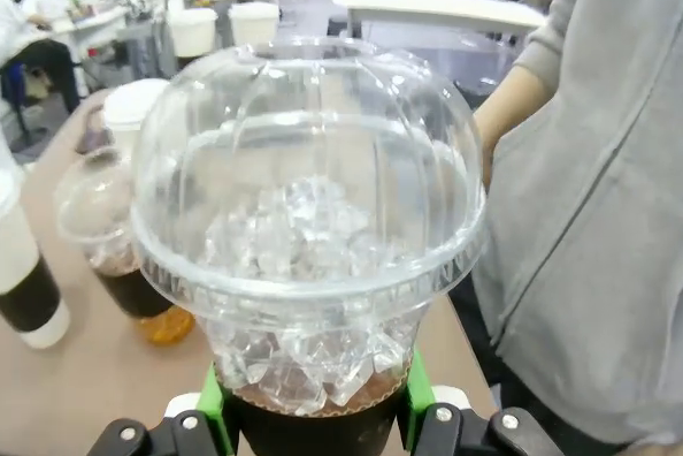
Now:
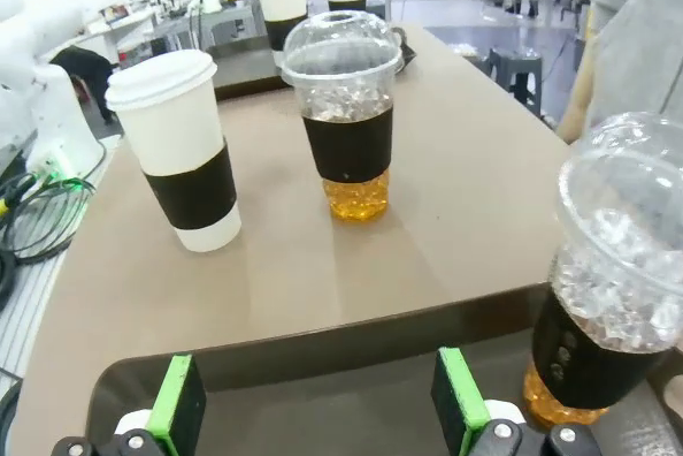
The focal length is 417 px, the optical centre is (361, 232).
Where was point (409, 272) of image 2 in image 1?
hidden
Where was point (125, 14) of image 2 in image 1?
[92, 15]
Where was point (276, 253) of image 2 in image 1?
[87, 364]
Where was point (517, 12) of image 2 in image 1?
[498, 38]
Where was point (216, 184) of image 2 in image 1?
[32, 300]
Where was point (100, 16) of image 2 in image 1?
[66, 15]
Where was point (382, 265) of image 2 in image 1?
[164, 397]
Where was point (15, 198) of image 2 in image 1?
out of view
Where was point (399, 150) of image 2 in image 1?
hidden
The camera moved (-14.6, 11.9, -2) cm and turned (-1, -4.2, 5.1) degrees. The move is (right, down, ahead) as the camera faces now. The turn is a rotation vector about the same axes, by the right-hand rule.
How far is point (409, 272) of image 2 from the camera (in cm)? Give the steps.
In image 1: hidden, so can't triangulate
Depth by eye ≈ 32.8 cm
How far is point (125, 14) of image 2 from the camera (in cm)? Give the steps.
In image 1: (92, 15)
Lens distortion: too large to triangulate
Depth by eye ≈ 188.9 cm
